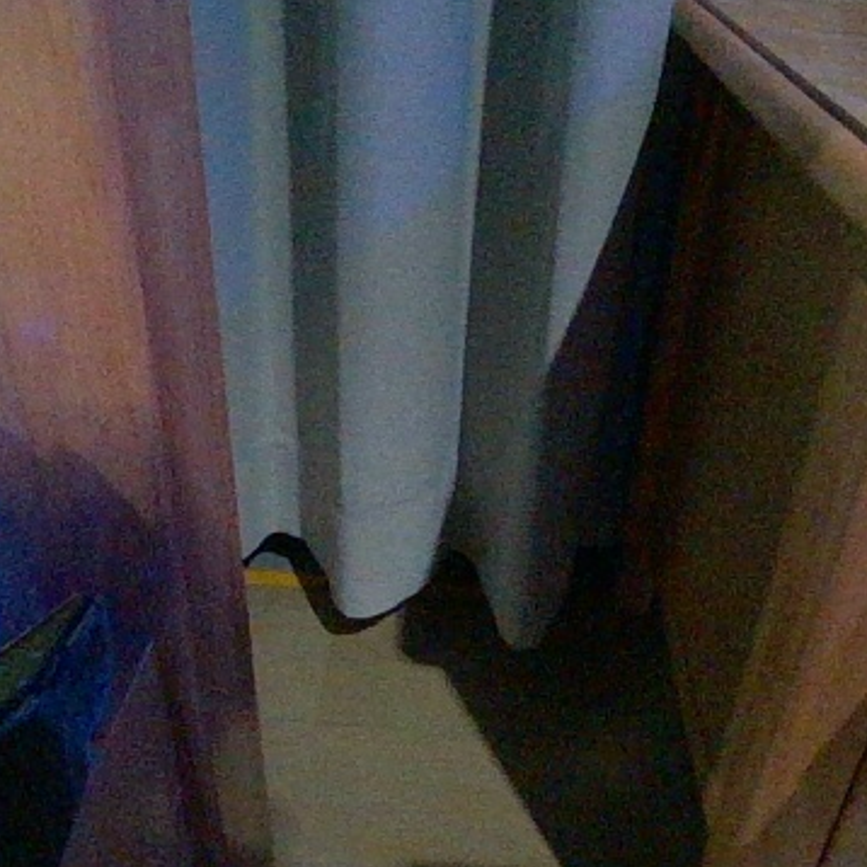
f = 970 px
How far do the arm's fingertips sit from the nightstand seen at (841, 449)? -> Around 30.9 centimetres
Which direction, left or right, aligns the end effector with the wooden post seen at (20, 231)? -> Left
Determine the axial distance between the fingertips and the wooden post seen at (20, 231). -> Around 14.4 centimetres
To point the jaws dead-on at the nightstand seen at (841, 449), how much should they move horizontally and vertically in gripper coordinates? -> 15.8 centimetres right, 11.9 centimetres down
